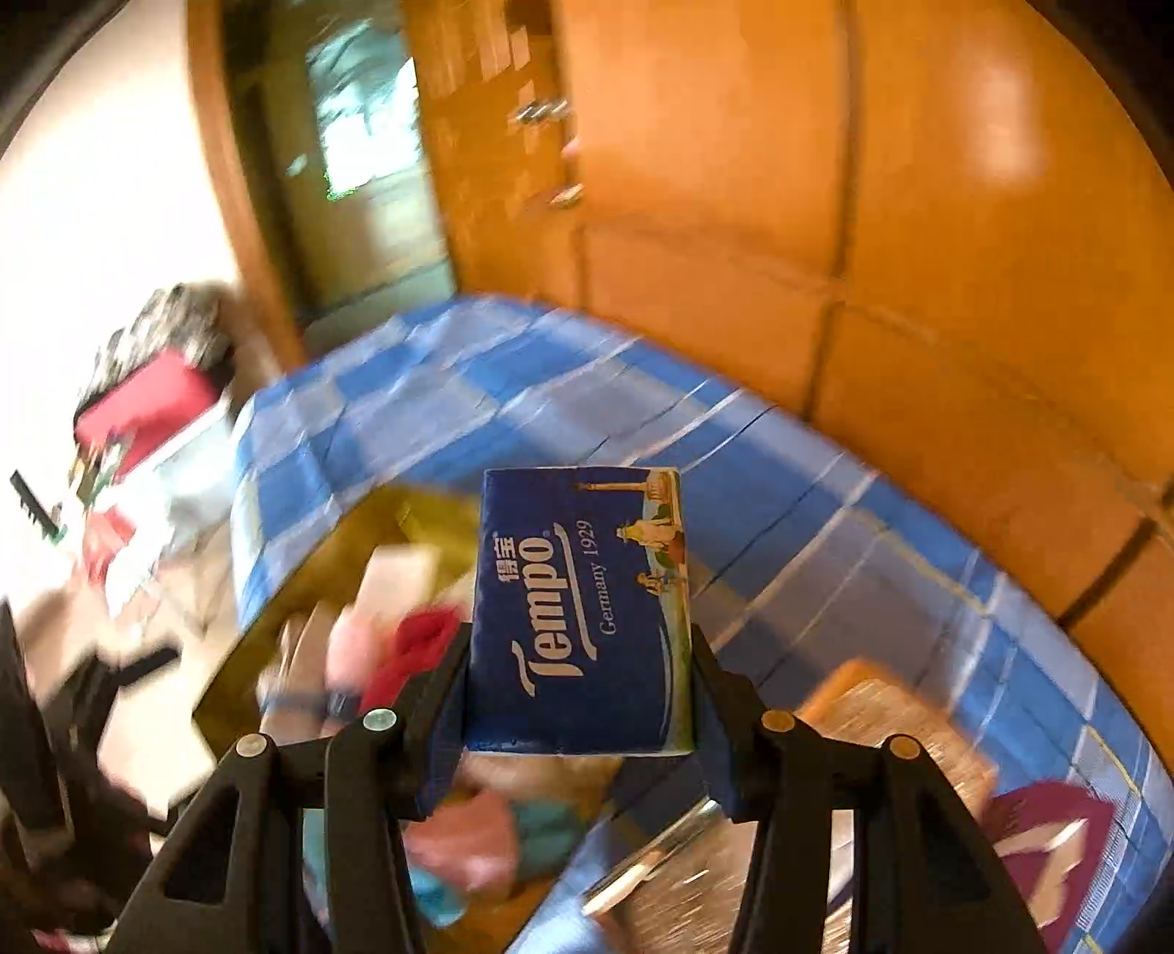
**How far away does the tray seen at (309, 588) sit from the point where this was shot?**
Roughly 316 millimeters.

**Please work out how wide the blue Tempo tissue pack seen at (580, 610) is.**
Roughly 49 millimeters.

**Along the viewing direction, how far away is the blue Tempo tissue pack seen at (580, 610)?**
Roughly 98 millimeters.

